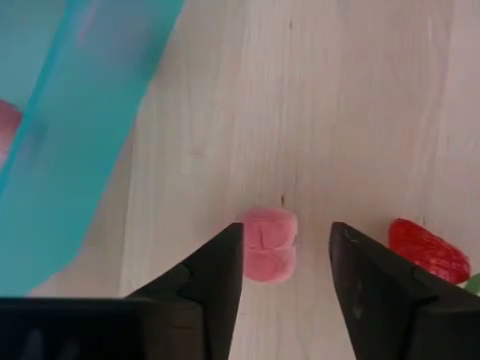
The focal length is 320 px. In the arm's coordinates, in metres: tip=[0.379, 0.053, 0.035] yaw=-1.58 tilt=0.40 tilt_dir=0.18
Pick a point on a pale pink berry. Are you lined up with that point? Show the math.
Pale pink berry: at (269, 245)
Spot straight below the gripper: (288, 233)
Offset right in the image ≈ -0.008 m
Offset up in the image ≈ -0.005 m
Image right, in the arm's axes = (cos(yaw), sin(yaw)) = (cos(-1.58), sin(-1.58)) = (-0.009, -1.000)
Image up, in the arm's axes = (-sin(yaw), cos(yaw)) = (1.000, -0.009)
Move = offset right × image right + offset up × image up = -0.008 × (-0.009, -1.000) + (-0.005) × (1.000, -0.009) = (-0.005, 0.008) m
Target = tip + move = (0.379, 0.053) + (-0.005, 0.008) = (0.374, 0.061) m
Distance to move = √((-0.005)² + 0.008²) = 0.009 m
Lined up (within 0.02 m)? 0.009 < 0.02, so yes
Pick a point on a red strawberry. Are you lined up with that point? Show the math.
Red strawberry: at (428, 251)
Spot straight below the gripper: (288, 233)
Offset right in the image ≈ 0.055 m
Offset up in the image ≈ -0.007 m
Image right, in the arm's axes = (cos(yaw), sin(yaw)) = (cos(-1.58), sin(-1.58)) = (-0.009, -1.000)
Image up, in the arm's axes = (-sin(yaw), cos(yaw)) = (1.000, -0.009)
Move = offset right × image right + offset up × image up = 0.055 × (-0.009, -1.000) + (-0.007) × (1.000, -0.009) = (-0.007, -0.055) m
Target = tip + move = (0.379, 0.053) + (-0.007, -0.055) = (0.372, -0.002) m
Distance to move = √((-0.007)² + (-0.055)²) = 0.055 m
Lined up (within 0.02 m)? 0.055 ≥ 0.02, so no
